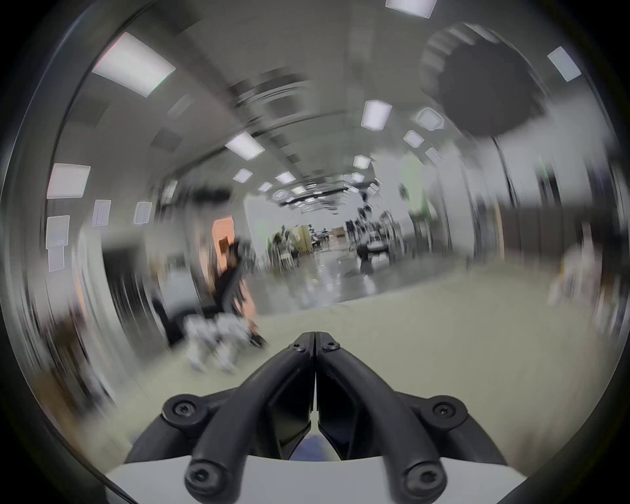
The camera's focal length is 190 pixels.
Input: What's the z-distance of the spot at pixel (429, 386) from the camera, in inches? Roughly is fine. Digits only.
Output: 11
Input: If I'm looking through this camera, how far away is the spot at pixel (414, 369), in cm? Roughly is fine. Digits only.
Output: 35
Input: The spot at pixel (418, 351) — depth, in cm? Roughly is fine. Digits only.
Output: 41
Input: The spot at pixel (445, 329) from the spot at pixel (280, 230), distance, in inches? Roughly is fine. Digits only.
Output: 164
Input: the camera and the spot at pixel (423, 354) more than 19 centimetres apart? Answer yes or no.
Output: yes
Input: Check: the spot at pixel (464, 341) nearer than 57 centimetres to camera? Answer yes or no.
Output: yes
